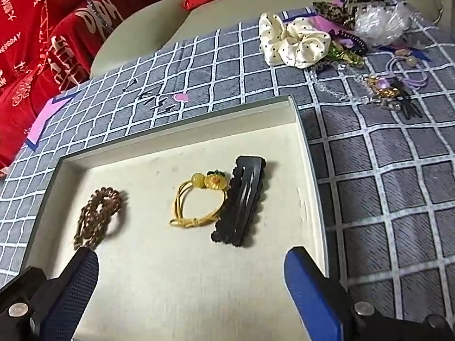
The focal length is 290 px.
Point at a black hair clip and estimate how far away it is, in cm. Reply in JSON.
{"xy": [245, 185], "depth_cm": 23.4}
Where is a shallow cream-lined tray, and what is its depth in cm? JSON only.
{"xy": [175, 294], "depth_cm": 21.2}
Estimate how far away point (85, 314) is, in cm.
23.4
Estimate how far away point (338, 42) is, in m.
0.288
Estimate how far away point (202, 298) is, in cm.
20.1
